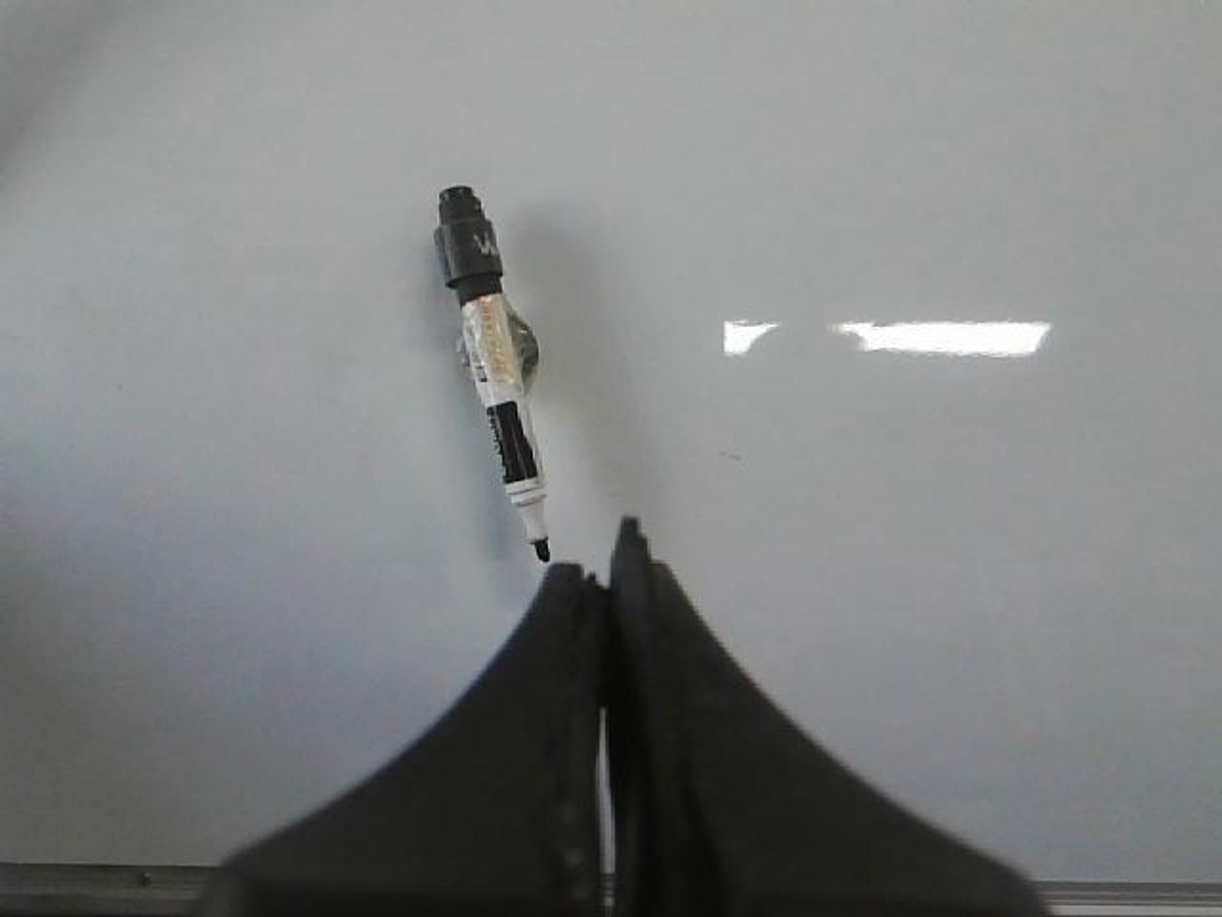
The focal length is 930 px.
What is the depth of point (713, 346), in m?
0.355
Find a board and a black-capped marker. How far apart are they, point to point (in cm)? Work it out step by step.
Board: at (919, 575), depth ~ 35.0 cm
Black-capped marker: at (497, 394), depth ~ 33.2 cm
Offset across the image ~ 16.9 cm
Depth offset = 35.0 - 33.2 = 1.8 cm
Total distance = sqrt(offset across the image**2 + depth offset**2) = sqrt(16.9**2 + 1.8**2) = 17.0 cm
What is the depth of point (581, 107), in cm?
35.9
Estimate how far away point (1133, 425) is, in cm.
34.7
